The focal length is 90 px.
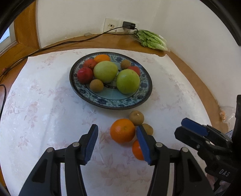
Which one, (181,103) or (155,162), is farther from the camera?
(181,103)

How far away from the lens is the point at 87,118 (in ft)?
0.460

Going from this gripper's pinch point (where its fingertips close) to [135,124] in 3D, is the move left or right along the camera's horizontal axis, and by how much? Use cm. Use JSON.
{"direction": "right", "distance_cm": 2.8}

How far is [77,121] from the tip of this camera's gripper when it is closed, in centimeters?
6.2

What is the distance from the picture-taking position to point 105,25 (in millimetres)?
357

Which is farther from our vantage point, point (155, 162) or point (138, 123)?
point (138, 123)

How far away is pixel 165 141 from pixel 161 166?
11.6 centimetres

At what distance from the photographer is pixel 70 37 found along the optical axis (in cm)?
31.3

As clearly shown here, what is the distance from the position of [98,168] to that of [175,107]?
0.211 meters

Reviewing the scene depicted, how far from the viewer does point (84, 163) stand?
0.063m

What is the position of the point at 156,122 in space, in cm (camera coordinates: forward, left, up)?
(16.4, -7.7, -3.8)

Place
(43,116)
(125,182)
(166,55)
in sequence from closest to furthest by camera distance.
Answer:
(125,182), (43,116), (166,55)

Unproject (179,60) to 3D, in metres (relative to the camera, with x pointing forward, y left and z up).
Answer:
(0.444, -0.395, 0.271)

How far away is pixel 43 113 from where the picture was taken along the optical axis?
124mm

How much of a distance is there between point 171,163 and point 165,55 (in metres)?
0.434

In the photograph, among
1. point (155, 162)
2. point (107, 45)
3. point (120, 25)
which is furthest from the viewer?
point (120, 25)

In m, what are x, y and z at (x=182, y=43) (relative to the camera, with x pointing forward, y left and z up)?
(0.409, -0.453, 0.405)

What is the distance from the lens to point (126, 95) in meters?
0.176

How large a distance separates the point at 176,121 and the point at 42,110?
275 millimetres

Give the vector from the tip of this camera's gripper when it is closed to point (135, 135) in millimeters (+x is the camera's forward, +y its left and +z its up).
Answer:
(8, -30, -17)

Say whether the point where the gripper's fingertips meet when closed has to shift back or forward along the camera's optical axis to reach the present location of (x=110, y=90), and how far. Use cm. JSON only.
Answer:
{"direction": "forward", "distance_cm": 4.4}

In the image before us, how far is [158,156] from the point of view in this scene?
0.061 meters

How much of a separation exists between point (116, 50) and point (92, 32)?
221mm

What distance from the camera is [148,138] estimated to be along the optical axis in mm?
86

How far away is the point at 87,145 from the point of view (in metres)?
0.078

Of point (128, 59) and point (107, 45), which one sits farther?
point (107, 45)

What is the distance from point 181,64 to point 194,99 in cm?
30.9
